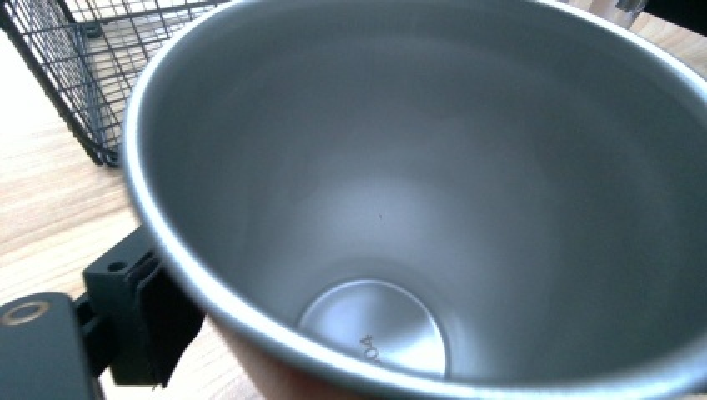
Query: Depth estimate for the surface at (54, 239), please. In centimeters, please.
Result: Looks like 18.4 centimeters.
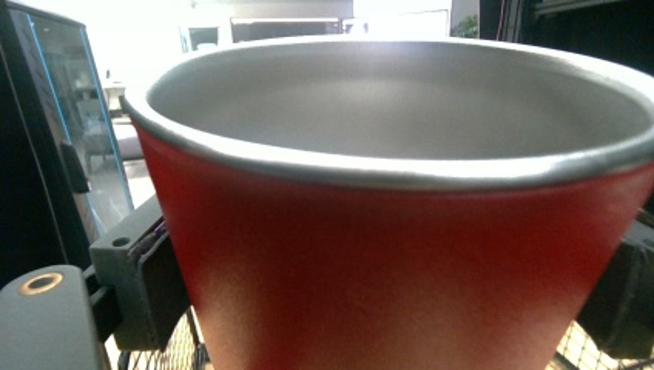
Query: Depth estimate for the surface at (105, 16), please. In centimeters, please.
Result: Looks like 301.6 centimeters.
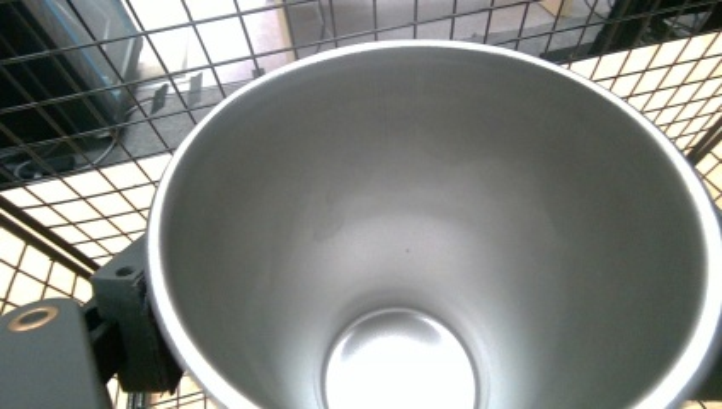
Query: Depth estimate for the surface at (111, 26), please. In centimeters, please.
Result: Looks like 136.3 centimeters.
